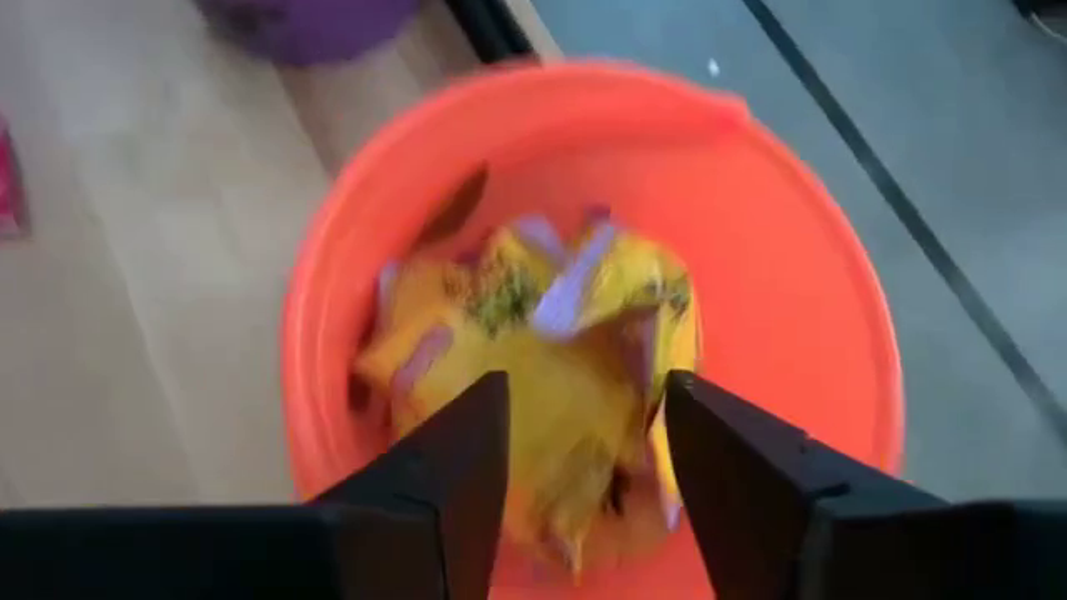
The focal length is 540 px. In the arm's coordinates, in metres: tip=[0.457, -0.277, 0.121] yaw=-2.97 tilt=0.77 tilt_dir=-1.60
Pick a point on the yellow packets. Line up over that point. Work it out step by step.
Yellow packets: at (551, 359)
Spot straight below the gripper: (569, 414)
Offset right in the picture ≈ -0.005 m
Offset up in the picture ≈ 0.013 m
Picture right, in the arm's axes = (cos(yaw), sin(yaw)) = (cos(-2.97), sin(-2.97)) = (-0.985, -0.171)
Picture up, in the arm's axes = (-sin(yaw), cos(yaw)) = (0.171, -0.985)
Move = offset right × picture right + offset up × picture up = -0.005 × (-0.985, -0.171) + 0.013 × (0.171, -0.985) = (0.007, -0.012) m
New position = tip + move = (0.457, -0.277) + (0.007, -0.012) = (0.464, -0.289) m
Length of the move = √(0.007² + (-0.012)²) = 0.014 m
Lined up before the move (within 0.02 m)? 0.014 < 0.02, so yes
